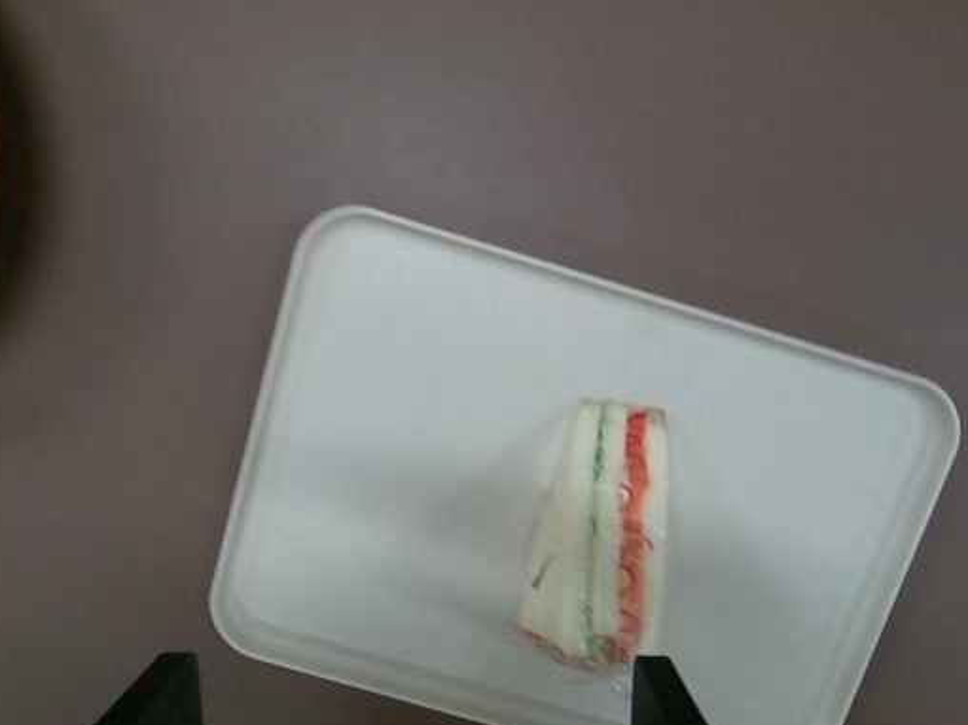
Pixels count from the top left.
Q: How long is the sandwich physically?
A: 0.14 m.
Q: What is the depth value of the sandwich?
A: 0.37 m.
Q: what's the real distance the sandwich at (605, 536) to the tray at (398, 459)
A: 0.12 m.
